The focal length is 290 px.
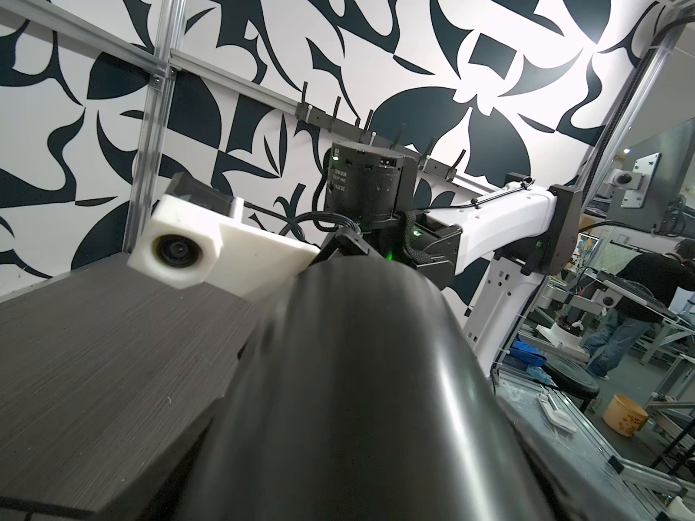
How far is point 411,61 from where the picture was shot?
0.645m

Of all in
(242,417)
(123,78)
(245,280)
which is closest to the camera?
(242,417)

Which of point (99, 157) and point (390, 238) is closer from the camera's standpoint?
point (390, 238)

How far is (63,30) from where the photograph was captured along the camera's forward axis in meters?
0.438

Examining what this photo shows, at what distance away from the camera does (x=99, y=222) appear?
0.674 metres

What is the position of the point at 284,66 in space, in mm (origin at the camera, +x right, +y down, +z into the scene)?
(-146, -424, 665)

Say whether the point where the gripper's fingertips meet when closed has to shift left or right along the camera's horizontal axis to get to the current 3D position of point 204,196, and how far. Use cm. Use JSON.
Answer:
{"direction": "left", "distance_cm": 7.8}

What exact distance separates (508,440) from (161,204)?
0.502ft

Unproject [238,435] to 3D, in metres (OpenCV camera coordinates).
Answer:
(-0.023, 0.035, 0.064)

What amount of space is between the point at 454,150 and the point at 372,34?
1.012 feet

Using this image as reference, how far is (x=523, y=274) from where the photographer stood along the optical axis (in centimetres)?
38.9

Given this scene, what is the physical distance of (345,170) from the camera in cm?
20.7

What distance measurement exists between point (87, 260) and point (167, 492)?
2.735ft

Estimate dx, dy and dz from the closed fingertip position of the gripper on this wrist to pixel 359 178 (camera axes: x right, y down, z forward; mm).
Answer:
(7, -102, 107)

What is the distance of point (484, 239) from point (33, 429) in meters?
0.540

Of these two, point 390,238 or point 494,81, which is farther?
point 494,81

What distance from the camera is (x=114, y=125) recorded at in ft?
2.040

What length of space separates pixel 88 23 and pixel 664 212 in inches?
42.32

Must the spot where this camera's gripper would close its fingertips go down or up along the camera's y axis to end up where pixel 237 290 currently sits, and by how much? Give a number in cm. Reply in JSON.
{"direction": "up", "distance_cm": 3.1}

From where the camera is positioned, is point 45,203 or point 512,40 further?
point 512,40

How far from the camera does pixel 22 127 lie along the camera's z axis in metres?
0.462

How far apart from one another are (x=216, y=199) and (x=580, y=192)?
400 millimetres

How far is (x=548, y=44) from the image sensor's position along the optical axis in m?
0.617

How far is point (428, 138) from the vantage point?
2.260 feet

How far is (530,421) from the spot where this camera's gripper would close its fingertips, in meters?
0.807

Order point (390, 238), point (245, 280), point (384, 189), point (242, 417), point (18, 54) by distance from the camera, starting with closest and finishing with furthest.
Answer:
point (242, 417), point (245, 280), point (384, 189), point (390, 238), point (18, 54)

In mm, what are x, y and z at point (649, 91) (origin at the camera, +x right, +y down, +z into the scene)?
(667, -350, 613)
